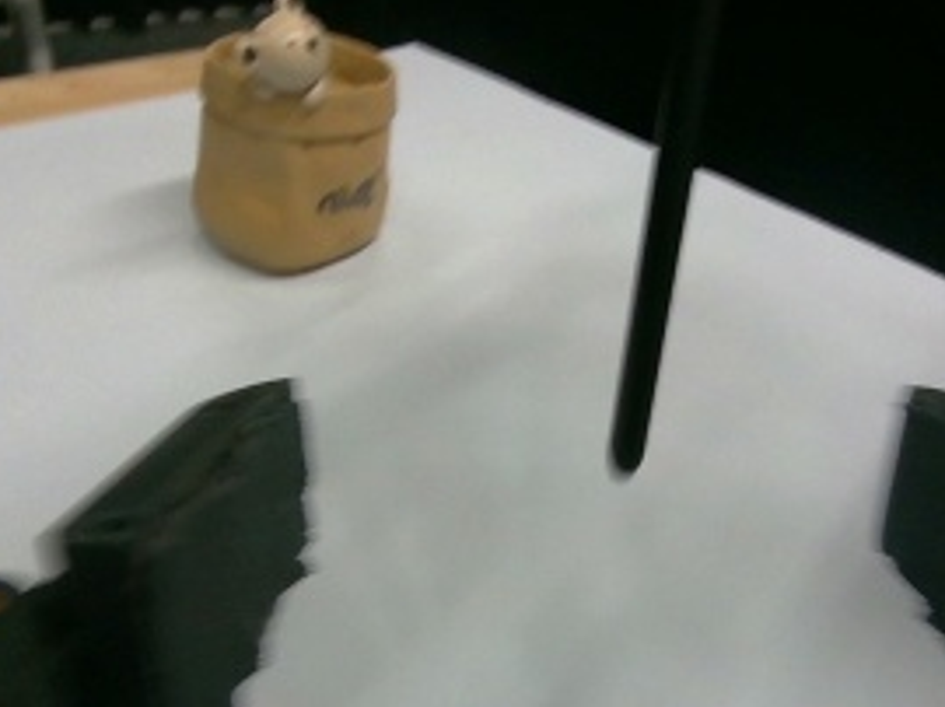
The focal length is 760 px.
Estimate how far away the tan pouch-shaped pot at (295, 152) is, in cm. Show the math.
Actual size ≈ 7.6 cm
Edges: (199, 124), (391, 143)
Size in the image = √((391 - 199)² + (143 - 124)²) = 193 px
Depth = focal length × actual size / size in the image = 760 × 7.6 / 193 = 29.9 cm
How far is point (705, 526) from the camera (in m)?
0.267
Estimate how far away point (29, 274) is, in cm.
29.2
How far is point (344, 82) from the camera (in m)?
0.341
